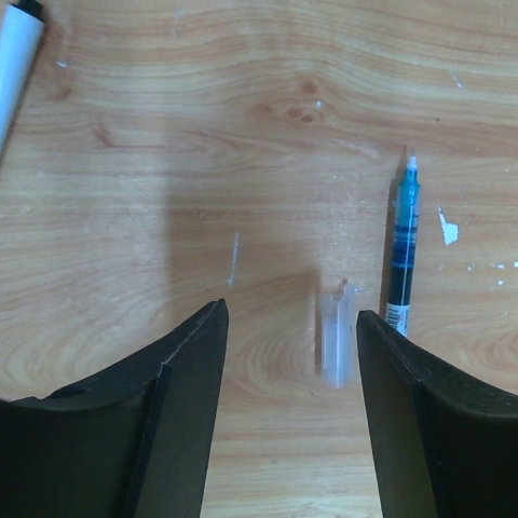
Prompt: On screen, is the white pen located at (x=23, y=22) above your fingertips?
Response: yes

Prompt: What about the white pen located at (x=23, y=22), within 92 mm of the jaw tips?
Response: no

